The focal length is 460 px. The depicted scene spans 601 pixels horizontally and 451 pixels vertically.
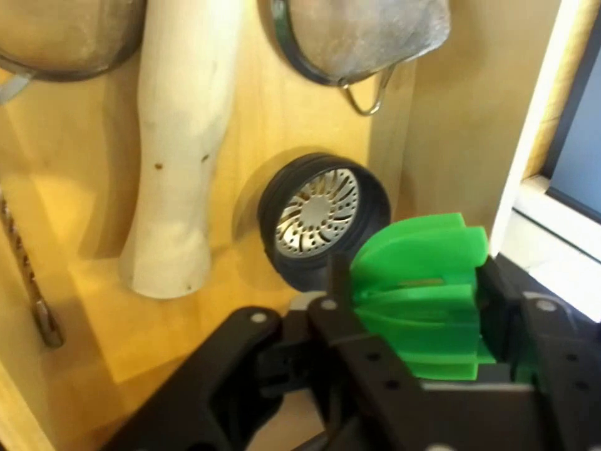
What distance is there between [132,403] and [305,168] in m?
0.197

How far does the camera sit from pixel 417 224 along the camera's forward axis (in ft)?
0.510

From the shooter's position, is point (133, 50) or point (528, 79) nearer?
point (133, 50)

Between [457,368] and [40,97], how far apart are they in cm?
19.0

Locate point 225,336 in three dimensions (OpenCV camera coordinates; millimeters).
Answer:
(-18, 27, 111)

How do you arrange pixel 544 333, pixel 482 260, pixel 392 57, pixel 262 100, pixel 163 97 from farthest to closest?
1. pixel 262 100
2. pixel 392 57
3. pixel 163 97
4. pixel 482 260
5. pixel 544 333

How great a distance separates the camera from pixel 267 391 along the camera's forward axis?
0.388 ft

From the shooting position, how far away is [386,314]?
0.147m

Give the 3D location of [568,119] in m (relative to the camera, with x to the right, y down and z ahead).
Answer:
(0.851, -0.337, 1.420)

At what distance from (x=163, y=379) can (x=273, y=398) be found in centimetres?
22.3

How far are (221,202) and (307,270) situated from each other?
0.074 m

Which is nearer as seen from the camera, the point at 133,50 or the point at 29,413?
the point at 29,413

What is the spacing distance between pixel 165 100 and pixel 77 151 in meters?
0.054

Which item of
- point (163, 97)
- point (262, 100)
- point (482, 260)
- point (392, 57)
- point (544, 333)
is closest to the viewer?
point (544, 333)

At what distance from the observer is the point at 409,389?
8.5 centimetres

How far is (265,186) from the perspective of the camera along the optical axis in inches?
10.90

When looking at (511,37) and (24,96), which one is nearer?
(24,96)

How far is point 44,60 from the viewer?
179mm

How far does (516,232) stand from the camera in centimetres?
154.3

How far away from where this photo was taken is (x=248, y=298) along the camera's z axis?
0.319m

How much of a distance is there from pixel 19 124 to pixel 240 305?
6.84 inches

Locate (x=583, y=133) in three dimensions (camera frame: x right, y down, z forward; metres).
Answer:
(0.882, -0.286, 1.392)

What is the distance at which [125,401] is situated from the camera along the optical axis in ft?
1.012
